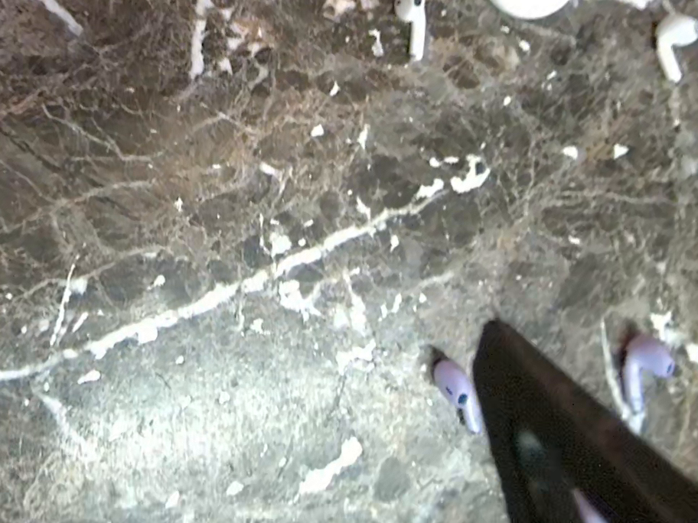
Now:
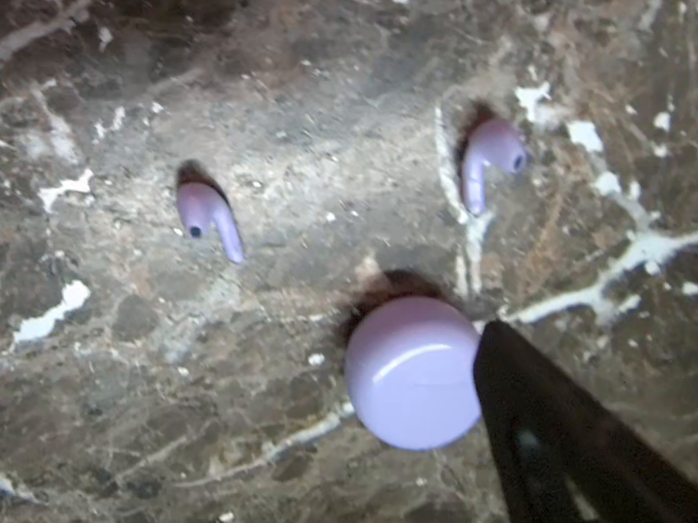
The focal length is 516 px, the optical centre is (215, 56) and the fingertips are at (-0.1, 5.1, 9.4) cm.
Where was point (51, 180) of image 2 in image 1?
[346, 346]
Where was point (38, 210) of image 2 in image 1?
[334, 371]
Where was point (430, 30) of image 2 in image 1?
[594, 265]
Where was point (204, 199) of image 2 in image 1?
[451, 376]
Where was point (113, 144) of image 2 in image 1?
[391, 323]
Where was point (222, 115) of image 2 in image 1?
[464, 310]
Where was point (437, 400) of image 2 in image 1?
out of view
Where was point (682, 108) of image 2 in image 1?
out of view
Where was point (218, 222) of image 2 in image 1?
[466, 395]
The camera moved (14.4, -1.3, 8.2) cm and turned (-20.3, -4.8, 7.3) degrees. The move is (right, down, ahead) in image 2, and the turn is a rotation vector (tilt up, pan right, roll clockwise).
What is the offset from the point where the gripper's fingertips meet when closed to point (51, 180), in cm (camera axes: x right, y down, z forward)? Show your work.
Same point in image 1: (346, 346)
Lens distortion: small
Without the rotation = (346, 346) rotated by (20.3, 4.8, -7.3) degrees = (397, 124)
Shift in x = 397 - 51 = 346 px
Pixels from centre = 397 - 215 = 182 px
Depth = (focal length * move right - pixels from centre * move ahead) / shift = (516 * 14.4 - 182 * 8.2) / 346 = (7430.4 - 1492.4) / 346 = 5938 / 346 = 17.2 cm
Right of the camera ~ -5.5 cm
Down from the camera ~ 3.9 cm
From the fingertips = (right, down, depth) - fingertips = (-5.5, 3.9, 17.2) - (-0.1, 5.1, 9.4) = (-5.4, -1.2, 7.8) cm
Between the fingers? no
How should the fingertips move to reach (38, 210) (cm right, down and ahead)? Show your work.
Same point in image 1: (334, 371)
Lens distortion: small
Without the rotation = (334, 371) rotated by (20.3, 4.8, -7.3) degrees = (387, 144)
Shift in x = 387 - 38 = 349 px
Pixels from centre = 387 - 215 = 172 px
Depth = (focal length * move right - pixels from centre * move ahead) / shift = (516 * 14.4 - 172 * 8.2) / 349 = (7430.4 - 1410.4) / 349 = 6020 / 349 = 17.2 cm
Right of the camera ~ -5.9 cm
Down from the camera ~ 4.8 cm
From the fingertips = (right, down, depth) - fingertips = (-5.9, 4.8, 17.2) - (-0.1, 5.1, 9.4) = (-5.8, -0.3, 7.8) cm
Between the fingers? no
